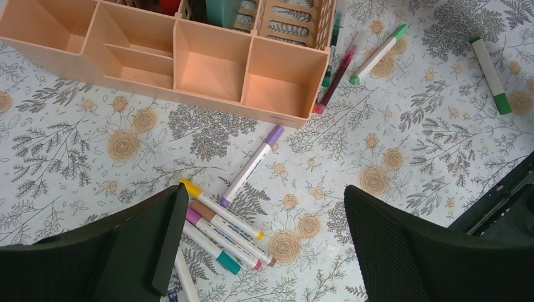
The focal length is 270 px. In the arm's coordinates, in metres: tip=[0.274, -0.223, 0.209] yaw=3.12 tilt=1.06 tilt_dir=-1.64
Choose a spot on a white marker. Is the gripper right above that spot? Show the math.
White marker: pixel (273, 136)
Going straight down, the gripper lands at: (251, 197)
Error right in the picture ≈ 0.027 m
Error up in the picture ≈ 0.076 m
Picture right, in the arm's axes = (cos(yaw), sin(yaw)) = (cos(3.12), sin(3.12)) = (-1.000, 0.022)
Picture up, in the arm's axes = (-sin(yaw), cos(yaw)) = (-0.022, -1.000)
Move = error right × picture right + error up × picture up = 0.027 × (-1.000, 0.022) + 0.076 × (-0.022, -1.000) = (-0.029, -0.075) m
New position = tip + move = (0.274, -0.223) + (-0.029, -0.075) = (0.245, -0.298) m
Length of the move = √((-0.029)² + (-0.075)²) = 0.080 m
Lined up (within 0.02 m)? 0.080 ≥ 0.02, so no
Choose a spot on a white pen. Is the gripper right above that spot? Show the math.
White pen: pixel (399, 33)
Going straight down, the gripper lands at: (251, 197)
Error right in the picture ≈ 0.208 m
Error up in the picture ≈ 0.234 m
Picture right, in the arm's axes = (cos(yaw), sin(yaw)) = (cos(3.12), sin(3.12)) = (-1.000, 0.022)
Picture up, in the arm's axes = (-sin(yaw), cos(yaw)) = (-0.022, -1.000)
Move = error right × picture right + error up × picture up = 0.208 × (-1.000, 0.022) + 0.234 × (-0.022, -1.000) = (-0.213, -0.229) m
New position = tip + move = (0.274, -0.223) + (-0.213, -0.229) = (0.061, -0.452) m
Length of the move = √((-0.213)² + (-0.229)²) = 0.313 m
Lined up (within 0.02 m)? 0.313 ≥ 0.02, so no
